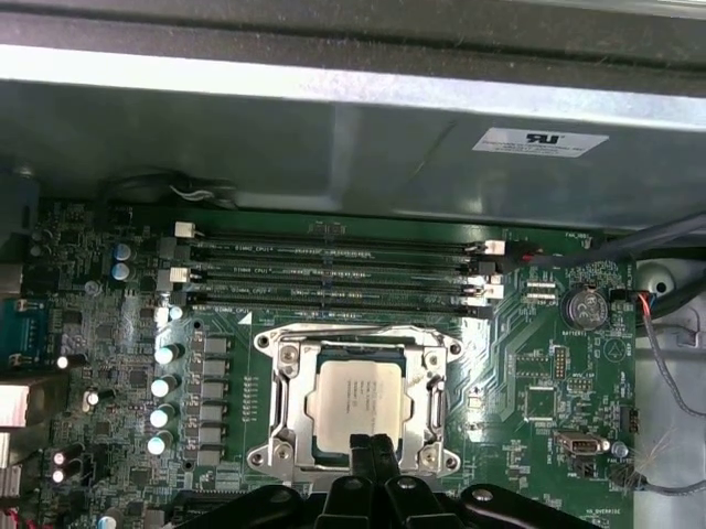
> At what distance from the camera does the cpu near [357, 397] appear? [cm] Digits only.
20
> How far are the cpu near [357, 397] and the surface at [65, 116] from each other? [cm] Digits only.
16
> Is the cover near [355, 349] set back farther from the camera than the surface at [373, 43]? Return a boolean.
True
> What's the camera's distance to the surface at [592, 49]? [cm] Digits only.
7
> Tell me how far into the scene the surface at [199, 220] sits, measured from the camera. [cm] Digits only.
21
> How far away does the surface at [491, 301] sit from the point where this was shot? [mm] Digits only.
208
